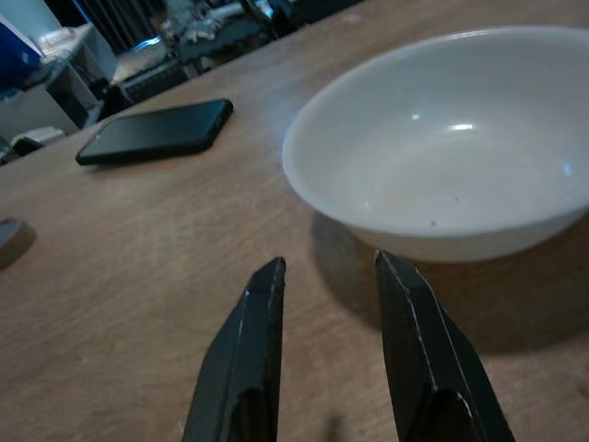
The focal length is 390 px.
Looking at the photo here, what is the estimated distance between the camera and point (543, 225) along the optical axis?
0.118m

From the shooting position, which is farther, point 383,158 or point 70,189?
point 70,189

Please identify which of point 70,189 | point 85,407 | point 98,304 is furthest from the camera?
point 70,189

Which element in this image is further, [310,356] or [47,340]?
[47,340]

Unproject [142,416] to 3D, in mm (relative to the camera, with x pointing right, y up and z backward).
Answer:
(-69, -89, -177)

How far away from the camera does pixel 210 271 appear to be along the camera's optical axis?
221mm

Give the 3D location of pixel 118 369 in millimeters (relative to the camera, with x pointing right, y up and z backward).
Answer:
(-88, -75, -196)

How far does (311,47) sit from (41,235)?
30.5 centimetres

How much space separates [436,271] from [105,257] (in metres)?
0.215

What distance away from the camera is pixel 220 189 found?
0.274m

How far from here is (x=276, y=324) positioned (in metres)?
0.079

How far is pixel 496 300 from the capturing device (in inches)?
5.88

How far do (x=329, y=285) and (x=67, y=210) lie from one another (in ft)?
0.860

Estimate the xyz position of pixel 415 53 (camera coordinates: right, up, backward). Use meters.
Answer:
(0.067, 0.092, -0.213)

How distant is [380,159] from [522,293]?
3.90 inches

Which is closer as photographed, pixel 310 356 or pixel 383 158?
pixel 310 356

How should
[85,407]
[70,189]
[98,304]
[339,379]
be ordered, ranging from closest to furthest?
[339,379] < [85,407] < [98,304] < [70,189]

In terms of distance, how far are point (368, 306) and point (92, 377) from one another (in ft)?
0.472

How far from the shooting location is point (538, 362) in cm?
13.2

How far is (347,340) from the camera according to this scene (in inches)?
6.36

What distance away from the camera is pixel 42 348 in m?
0.225

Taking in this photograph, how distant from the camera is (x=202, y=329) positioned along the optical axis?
197mm

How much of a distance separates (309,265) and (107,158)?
26.5 centimetres
